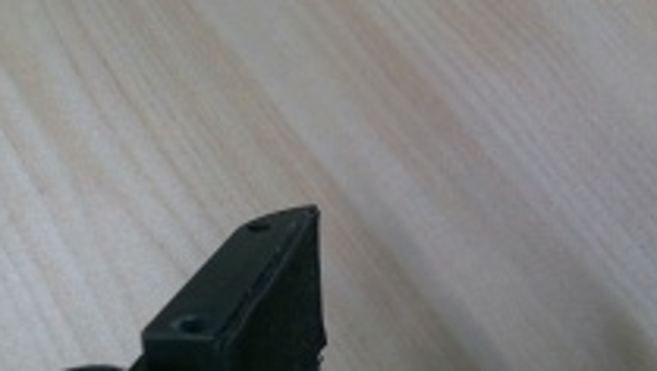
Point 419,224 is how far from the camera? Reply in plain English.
Its depth is about 13.3cm.

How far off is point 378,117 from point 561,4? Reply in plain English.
I'd say 4.8cm.

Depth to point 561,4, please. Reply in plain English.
It's 14.4cm away.

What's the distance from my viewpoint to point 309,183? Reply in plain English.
13.9cm.

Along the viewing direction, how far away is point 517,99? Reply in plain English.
13.9cm, roughly.

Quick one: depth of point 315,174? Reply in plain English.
I'd say 14.0cm.

